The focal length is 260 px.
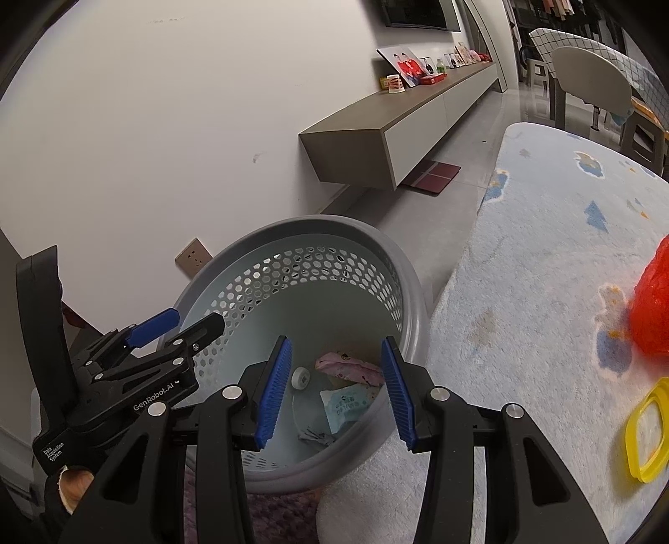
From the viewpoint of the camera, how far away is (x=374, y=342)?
358mm

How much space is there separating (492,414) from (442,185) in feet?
3.556

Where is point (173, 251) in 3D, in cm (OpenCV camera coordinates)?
(-44.3, -9.4, 59.9)

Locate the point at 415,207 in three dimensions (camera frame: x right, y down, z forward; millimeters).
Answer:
(311, -304, 935)

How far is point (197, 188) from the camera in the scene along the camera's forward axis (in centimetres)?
59.0

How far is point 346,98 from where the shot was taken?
835 millimetres

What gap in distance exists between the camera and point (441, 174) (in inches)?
39.85

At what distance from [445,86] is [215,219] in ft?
3.561

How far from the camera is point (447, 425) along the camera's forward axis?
6.1 cm

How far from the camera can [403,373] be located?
9.1 centimetres

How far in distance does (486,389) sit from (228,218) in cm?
74.4

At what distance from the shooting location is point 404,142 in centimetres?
68.4

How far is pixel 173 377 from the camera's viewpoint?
11.1 centimetres

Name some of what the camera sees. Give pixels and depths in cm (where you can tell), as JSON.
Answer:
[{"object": "basket", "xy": [318, 224], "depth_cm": 26.5}, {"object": "yellow plastic ring", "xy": [646, 431]}, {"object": "red plastic bag", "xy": [652, 310]}]

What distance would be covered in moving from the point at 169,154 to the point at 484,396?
753 mm

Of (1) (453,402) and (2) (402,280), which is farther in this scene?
(2) (402,280)

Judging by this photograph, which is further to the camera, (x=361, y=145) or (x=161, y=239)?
(x=361, y=145)

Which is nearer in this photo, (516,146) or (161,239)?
(516,146)
